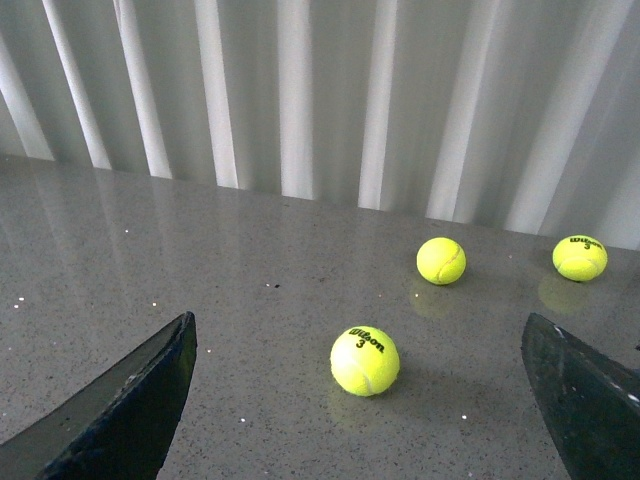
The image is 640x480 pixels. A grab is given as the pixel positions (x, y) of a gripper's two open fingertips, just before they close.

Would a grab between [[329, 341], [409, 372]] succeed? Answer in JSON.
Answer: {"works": true}

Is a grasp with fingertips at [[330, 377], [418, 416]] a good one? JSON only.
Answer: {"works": false, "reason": "slips"}

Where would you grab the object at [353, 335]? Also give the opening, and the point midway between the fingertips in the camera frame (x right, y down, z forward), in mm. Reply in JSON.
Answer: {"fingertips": [[321, 355], [409, 372]], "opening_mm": 86, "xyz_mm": [44, 115, 388]}

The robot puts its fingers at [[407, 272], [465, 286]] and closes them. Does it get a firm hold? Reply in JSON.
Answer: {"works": false, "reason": "misses"}

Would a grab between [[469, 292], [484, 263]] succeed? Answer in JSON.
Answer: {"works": false, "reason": "misses"}

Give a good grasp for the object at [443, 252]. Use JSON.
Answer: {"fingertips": [[413, 256], [468, 269]]}

